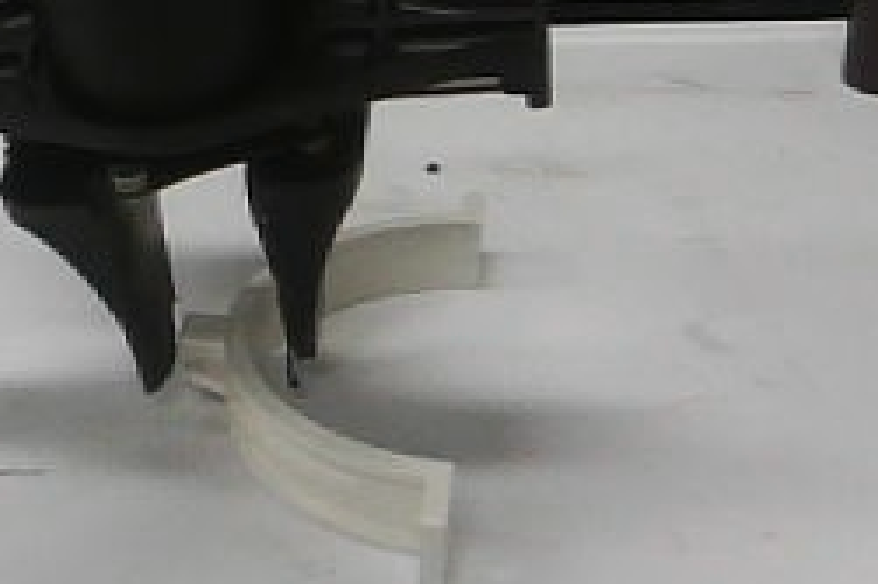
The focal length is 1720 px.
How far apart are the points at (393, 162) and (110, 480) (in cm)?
19.1
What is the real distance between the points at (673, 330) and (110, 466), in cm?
15.6
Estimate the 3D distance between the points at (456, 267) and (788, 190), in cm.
12.6
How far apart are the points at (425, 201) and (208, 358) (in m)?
0.13
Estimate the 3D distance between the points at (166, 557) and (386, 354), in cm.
9.7
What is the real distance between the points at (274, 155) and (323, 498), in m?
0.08
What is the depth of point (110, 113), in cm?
35.3
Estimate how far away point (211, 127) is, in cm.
35.3
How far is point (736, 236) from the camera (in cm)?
50.6
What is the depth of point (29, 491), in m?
0.40
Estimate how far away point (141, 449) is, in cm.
41.2
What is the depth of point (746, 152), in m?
0.56
